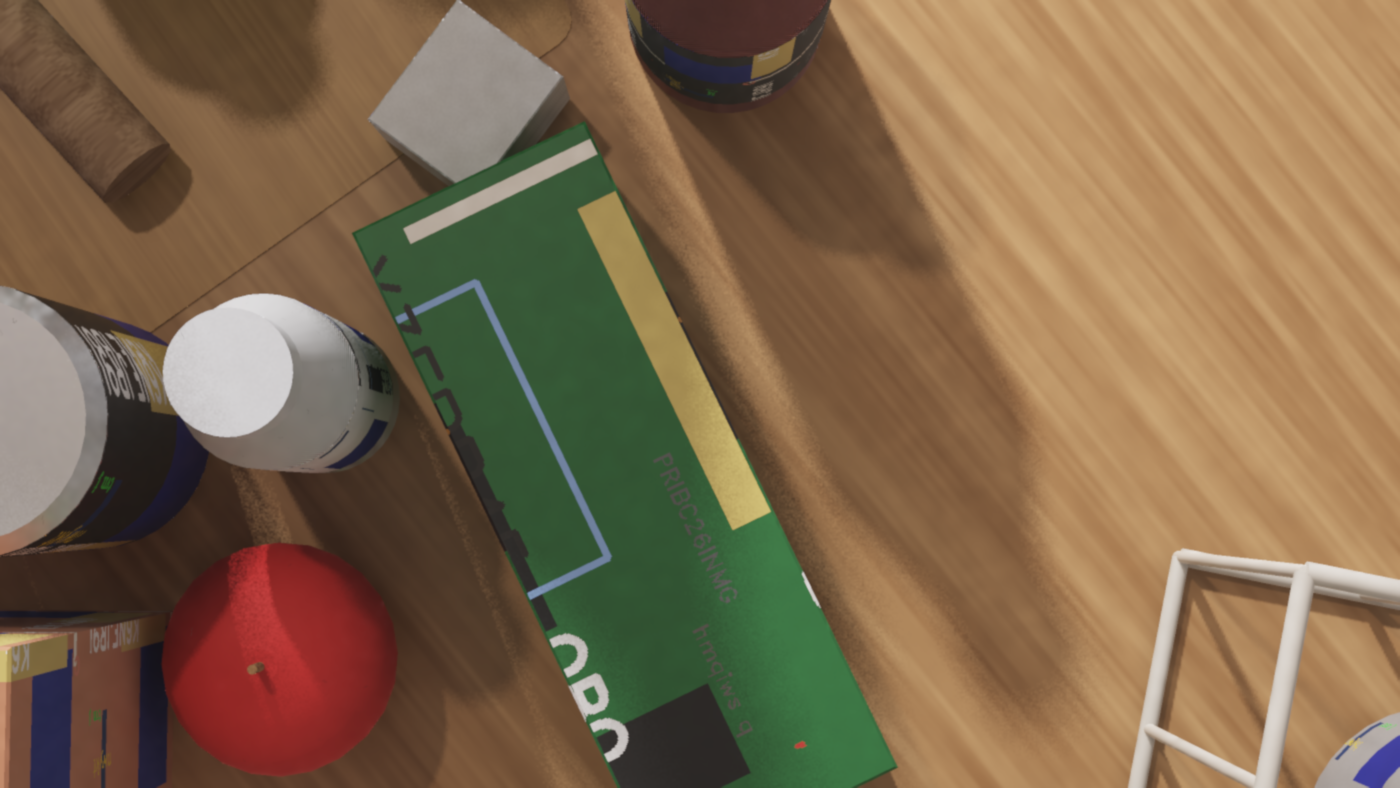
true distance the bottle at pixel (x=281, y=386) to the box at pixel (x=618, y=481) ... 101 mm
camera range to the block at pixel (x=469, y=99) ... 619 mm
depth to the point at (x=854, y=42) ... 656 mm
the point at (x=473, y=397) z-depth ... 579 mm
